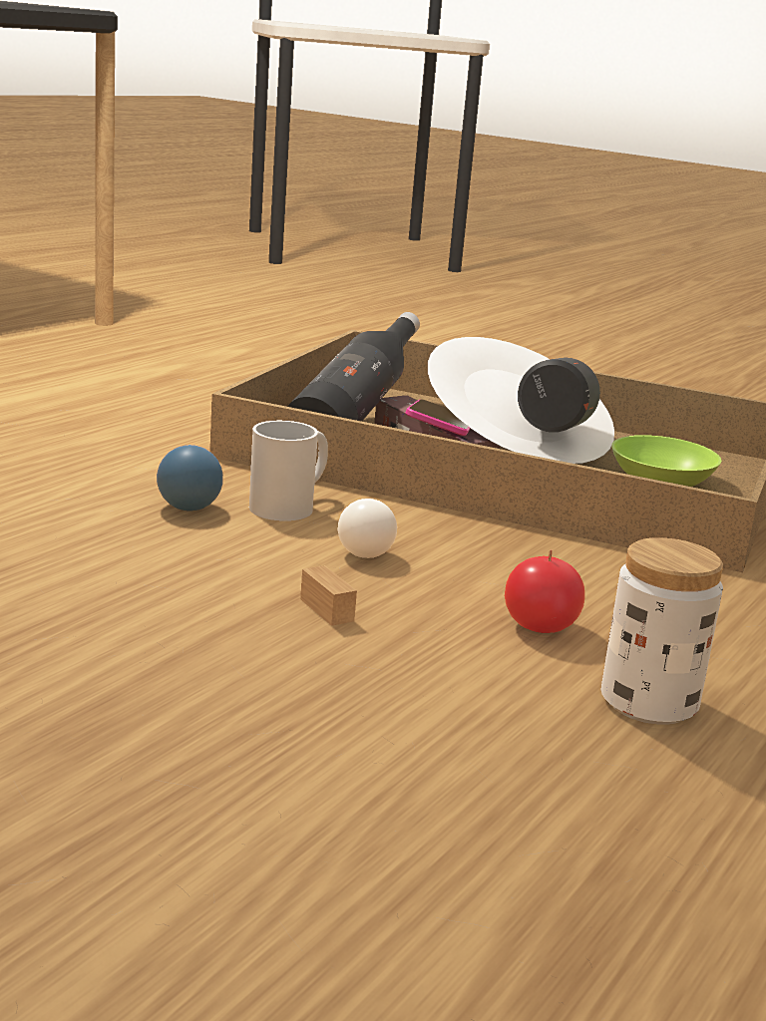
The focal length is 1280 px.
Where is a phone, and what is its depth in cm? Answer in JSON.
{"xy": [437, 417], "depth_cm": 143.9}
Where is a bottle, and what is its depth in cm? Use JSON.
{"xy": [360, 373], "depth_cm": 150.6}
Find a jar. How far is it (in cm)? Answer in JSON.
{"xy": [662, 630], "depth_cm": 93.6}
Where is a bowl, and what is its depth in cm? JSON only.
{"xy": [665, 457], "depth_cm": 153.8}
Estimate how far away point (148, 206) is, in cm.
317.7
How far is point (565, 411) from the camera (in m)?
1.464
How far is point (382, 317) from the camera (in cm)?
221.7
